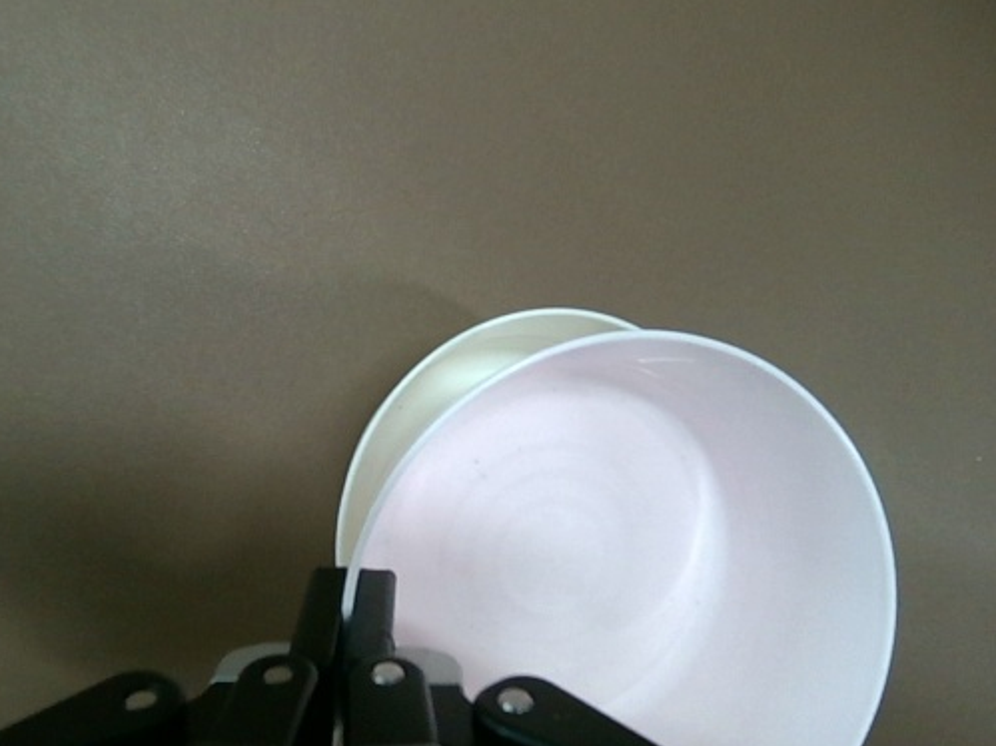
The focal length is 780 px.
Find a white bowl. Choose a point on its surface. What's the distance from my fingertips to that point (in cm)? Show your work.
Where the fingertips would meet: pixel (350, 616), depth ≈ 16.4 cm
White bowl: pixel (639, 523), depth ≈ 18.7 cm
Ahead = object depth - fingertip depth = 18.7 - 16.4 = 2.3 cm
Right of the fingertips ≈ 6.9 cm
Down from the fingertips ≈ -1.4 cm
Distance = √(ahead² + right² + down²) = √(2.3² + 6.9² + (-1.4)²) = 7.4 cm
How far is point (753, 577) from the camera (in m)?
0.18
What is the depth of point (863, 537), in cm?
15.4
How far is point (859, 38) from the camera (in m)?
0.29
